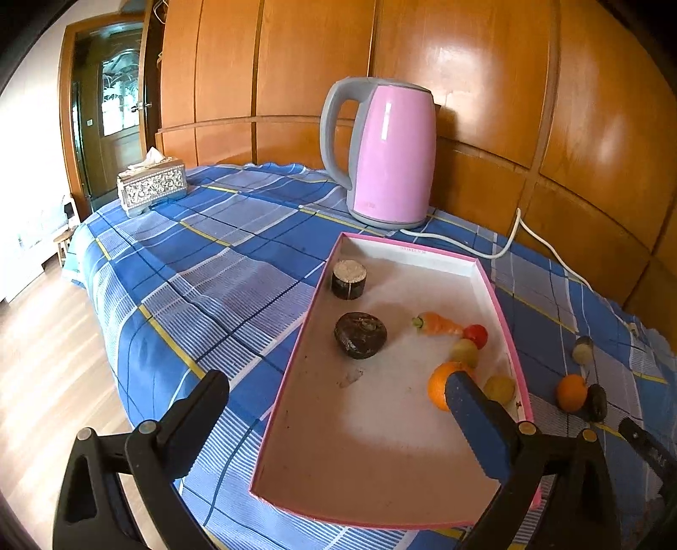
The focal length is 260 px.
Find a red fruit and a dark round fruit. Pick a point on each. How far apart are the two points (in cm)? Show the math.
Red fruit: pixel (477, 334), depth ≈ 21.6 cm
Dark round fruit: pixel (361, 335), depth ≈ 20.4 cm
Offset in the image plane ≈ 11.2 cm
Depth offset = 21.6 - 20.4 = 1.2 cm
Total distance = √(offset in the image plane² + depth offset²) = √(11.2² + 1.2²) = 11.3 cm
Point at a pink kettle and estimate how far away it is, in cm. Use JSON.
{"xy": [394, 157], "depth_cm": 33.8}
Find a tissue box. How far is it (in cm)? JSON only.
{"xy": [151, 186], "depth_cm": 43.7}
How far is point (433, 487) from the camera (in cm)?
13.1
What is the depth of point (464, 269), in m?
0.31
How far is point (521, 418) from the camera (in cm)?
14.8
